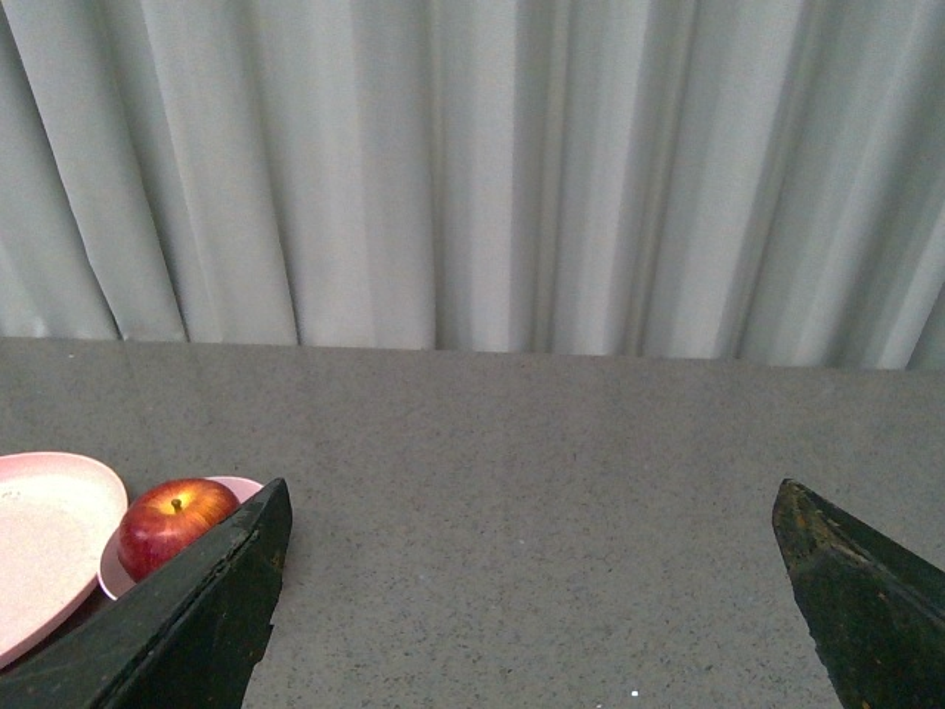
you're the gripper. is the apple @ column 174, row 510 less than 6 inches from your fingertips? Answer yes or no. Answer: no
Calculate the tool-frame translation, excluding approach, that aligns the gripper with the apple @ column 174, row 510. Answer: left 8.0 inches / down 8.1 inches
